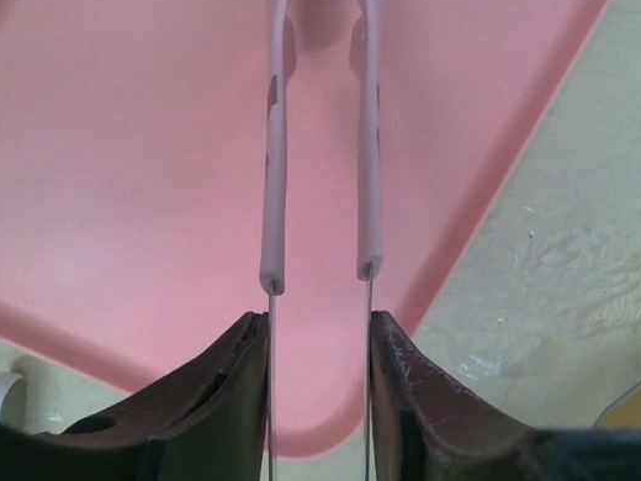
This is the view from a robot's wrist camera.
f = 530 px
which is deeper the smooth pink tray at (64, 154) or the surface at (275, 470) The farther one is the surface at (275, 470).
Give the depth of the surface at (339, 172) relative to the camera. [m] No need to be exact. 0.24 m.
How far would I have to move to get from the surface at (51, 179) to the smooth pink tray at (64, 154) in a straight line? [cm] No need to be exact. 1 cm or so.
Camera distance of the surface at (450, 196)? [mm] 247 mm or so.
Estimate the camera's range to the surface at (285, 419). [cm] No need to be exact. 25 cm or so.
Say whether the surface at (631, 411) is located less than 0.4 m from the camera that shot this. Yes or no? Yes
